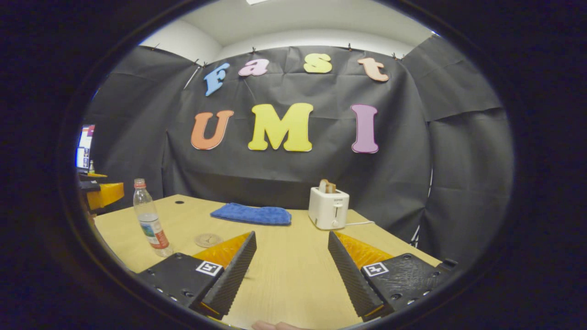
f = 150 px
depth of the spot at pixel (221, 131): 33.2 inches
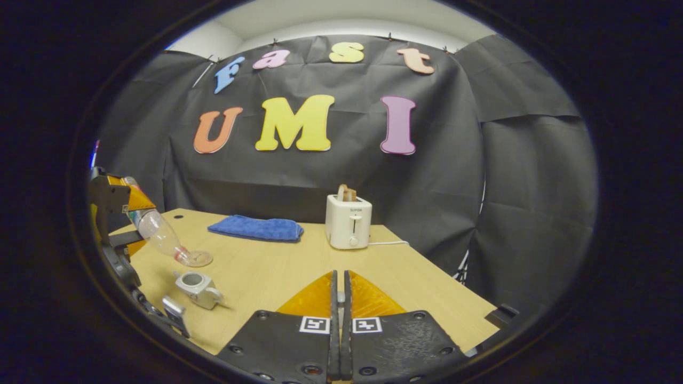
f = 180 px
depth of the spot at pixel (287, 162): 29.1 inches
